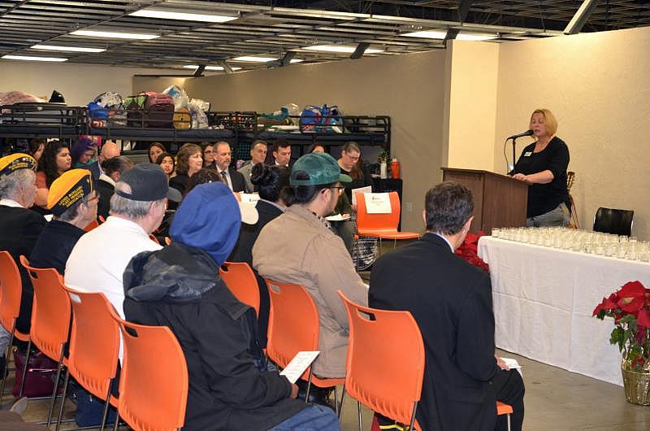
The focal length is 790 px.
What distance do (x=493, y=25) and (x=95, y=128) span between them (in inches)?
262

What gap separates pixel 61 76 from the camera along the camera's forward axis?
22594 mm

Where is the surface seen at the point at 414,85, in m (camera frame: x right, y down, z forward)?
(1.35, -1.94, 11.88)

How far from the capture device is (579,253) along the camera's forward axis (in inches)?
198

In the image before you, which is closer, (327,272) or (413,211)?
(327,272)

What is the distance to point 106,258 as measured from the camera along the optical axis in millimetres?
3244

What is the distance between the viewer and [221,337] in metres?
2.37

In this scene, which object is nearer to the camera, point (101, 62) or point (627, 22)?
point (627, 22)

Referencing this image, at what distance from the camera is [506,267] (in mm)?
5574

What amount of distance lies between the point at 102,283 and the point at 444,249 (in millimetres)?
1407

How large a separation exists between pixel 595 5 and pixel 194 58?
11.0 metres

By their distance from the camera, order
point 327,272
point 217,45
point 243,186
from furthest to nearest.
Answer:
point 217,45
point 243,186
point 327,272

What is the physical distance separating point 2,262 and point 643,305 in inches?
137

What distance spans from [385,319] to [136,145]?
868cm

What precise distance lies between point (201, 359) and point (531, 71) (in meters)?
8.25

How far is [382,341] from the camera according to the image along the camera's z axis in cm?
300

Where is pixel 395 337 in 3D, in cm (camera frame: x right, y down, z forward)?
(26, 45, 292)

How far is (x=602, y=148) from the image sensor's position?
877 cm

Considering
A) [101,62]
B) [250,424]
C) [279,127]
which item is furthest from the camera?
[101,62]

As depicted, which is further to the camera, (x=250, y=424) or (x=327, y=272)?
(x=327, y=272)

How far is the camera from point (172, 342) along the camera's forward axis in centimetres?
239

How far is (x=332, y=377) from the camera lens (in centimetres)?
355

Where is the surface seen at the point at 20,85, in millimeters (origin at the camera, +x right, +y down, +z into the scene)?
(-8508, -3623, 22172)
